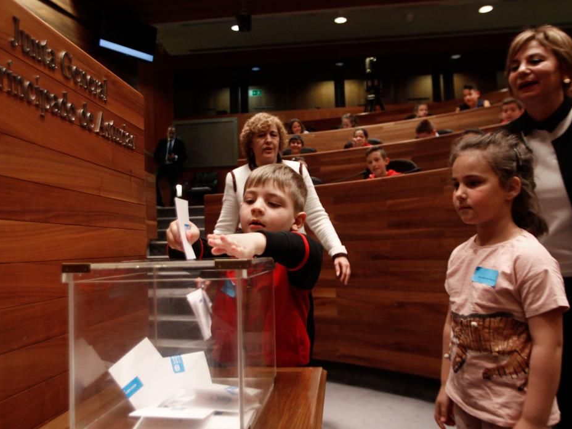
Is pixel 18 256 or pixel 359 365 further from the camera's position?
pixel 359 365

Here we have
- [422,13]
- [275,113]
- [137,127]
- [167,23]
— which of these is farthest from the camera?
[275,113]

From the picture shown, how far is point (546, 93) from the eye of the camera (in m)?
0.82

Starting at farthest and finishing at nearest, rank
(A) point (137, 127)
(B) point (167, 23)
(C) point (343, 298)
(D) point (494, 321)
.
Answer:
(B) point (167, 23)
(C) point (343, 298)
(A) point (137, 127)
(D) point (494, 321)

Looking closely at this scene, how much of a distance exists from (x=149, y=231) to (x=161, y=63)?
13.4ft

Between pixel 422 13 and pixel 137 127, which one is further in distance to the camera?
pixel 422 13

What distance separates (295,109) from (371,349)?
648 cm

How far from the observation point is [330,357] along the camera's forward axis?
2083 mm

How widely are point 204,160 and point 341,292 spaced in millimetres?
5329

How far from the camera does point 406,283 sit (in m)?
1.84

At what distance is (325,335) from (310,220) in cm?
93

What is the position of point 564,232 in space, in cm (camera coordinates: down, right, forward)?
(3, 51, 80)

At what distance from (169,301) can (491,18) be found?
7407 millimetres

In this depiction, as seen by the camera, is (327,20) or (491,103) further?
(327,20)

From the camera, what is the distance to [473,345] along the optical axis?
70cm

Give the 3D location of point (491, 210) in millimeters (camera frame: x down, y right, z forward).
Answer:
(-7, 340, 728)

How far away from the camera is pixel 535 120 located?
2.82ft

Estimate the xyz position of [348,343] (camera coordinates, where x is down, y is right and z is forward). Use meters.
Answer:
(0.59, 0.29, 2.02)

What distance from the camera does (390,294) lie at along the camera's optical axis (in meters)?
1.88

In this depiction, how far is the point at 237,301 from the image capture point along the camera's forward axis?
36 centimetres

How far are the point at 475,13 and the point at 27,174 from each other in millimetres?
6939

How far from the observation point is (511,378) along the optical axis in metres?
0.66

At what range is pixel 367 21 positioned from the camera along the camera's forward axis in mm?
6409
